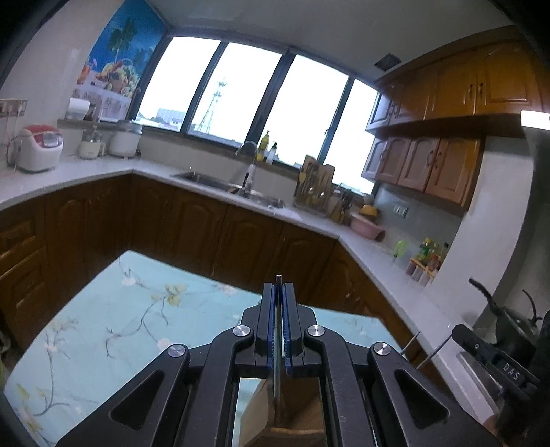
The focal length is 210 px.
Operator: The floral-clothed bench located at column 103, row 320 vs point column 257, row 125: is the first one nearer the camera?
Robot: Yes
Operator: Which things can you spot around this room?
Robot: Cabinets, sink, faucet, windows, bottles, cutting boards, rice cooker, table
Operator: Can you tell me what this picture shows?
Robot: It shows a kitchen with dark wooden cabinets, a pale countertop, tall windows and a table with a light blue floral cover, with dark gripper parts in the foreground.
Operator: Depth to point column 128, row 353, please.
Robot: Around 0.20 metres
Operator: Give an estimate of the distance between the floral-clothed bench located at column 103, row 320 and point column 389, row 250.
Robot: Around 1.76 metres
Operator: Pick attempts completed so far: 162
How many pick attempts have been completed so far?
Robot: 162 pick attempts
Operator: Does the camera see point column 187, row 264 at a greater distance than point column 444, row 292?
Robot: Yes
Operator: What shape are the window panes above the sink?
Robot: Slanted, four-sided panels
